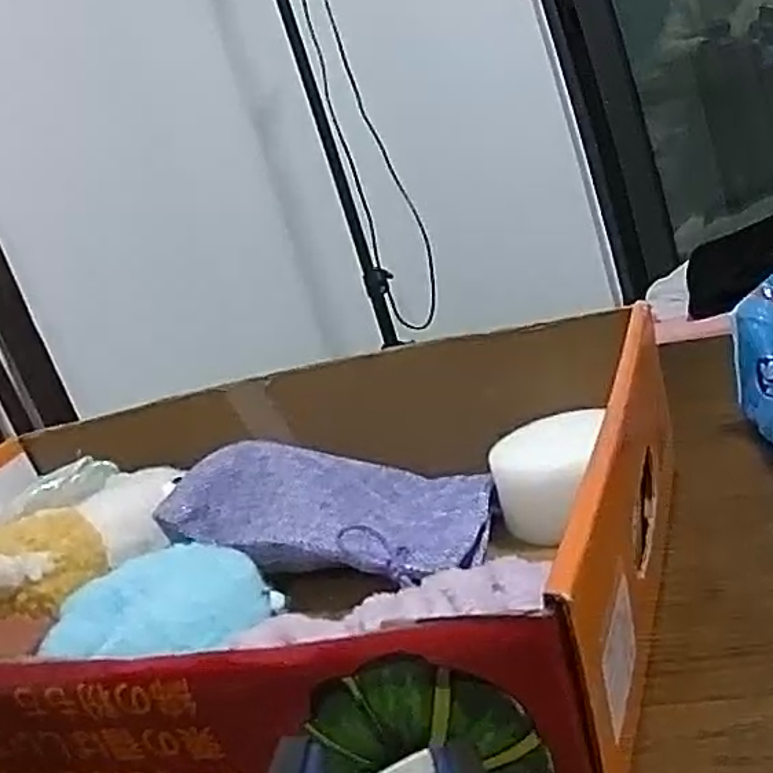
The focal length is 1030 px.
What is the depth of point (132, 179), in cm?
153.7
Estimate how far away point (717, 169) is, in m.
1.778
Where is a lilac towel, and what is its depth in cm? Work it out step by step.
Pixel: (300, 508)
Opposite edges: (170, 493), (484, 540)
Span in pixels = sqrt((484 - 170)**2 + (540 - 493)**2) = 317 px
Physical span ~ 12.6 cm
Depth = focal length * physical span / span in pixels = 1030 * 12.6 / 317 = 40.9 cm
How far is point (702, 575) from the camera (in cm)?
32.5
